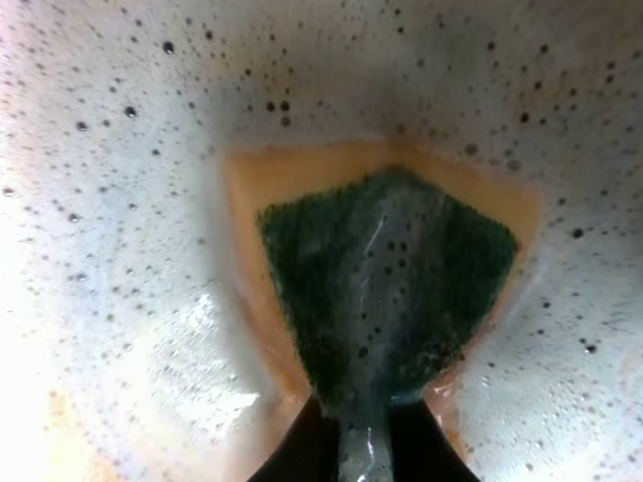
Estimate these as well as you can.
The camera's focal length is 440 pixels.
Q1. Can you measure the spot at (144, 462) to the sponge near (387, 280)? No need to be exact. Reply in plain English.
A1. Between the spot at (144, 462) and the sponge near (387, 280), the distance is 3 inches.

Q2. From the spot at (524, 98), how far is the spot at (465, 315)? No need to be exact. Reply in plain English.
A2. The distance from the spot at (524, 98) to the spot at (465, 315) is 2 inches.

Q3. Along the viewing direction, how far away is the sponge near (387, 280)? No need to be exact. Reply in plain English.
A3. The sponge near (387, 280) appears at a camera distance of 3 inches.

